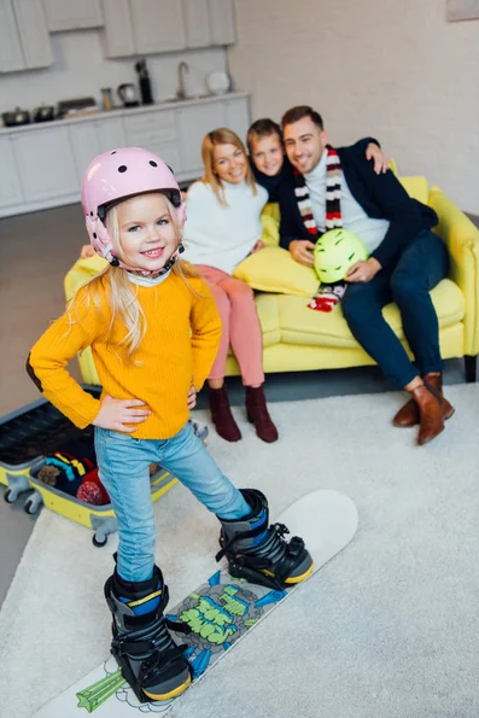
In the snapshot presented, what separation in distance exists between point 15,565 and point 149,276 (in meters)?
1.14

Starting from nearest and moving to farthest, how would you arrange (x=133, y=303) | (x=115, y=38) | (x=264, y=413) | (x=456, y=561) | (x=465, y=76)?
(x=133, y=303) < (x=456, y=561) < (x=264, y=413) < (x=465, y=76) < (x=115, y=38)

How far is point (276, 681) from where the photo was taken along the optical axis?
5.24ft

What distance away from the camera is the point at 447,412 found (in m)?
2.49

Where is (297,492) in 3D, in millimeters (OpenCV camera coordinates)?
(189, 438, 2246)

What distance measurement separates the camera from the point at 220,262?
2.82m

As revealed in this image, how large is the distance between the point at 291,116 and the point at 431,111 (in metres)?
2.37

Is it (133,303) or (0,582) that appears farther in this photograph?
(0,582)

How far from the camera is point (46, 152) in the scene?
6238 millimetres

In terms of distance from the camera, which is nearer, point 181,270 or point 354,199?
point 181,270

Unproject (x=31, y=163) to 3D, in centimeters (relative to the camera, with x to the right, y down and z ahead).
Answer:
(-188, -177, 623)

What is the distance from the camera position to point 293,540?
1.89 meters

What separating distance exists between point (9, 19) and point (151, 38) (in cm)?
130

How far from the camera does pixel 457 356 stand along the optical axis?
271cm

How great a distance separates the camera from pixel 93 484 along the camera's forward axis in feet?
7.20

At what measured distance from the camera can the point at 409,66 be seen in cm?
471

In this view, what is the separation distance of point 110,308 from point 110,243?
134 mm

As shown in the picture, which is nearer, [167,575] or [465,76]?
[167,575]

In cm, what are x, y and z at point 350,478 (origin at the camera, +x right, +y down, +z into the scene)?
(37, 40, 228)

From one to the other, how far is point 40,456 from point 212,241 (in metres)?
1.11

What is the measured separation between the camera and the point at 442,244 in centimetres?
278

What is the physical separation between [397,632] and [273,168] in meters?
1.88

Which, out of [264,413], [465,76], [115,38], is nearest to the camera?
[264,413]
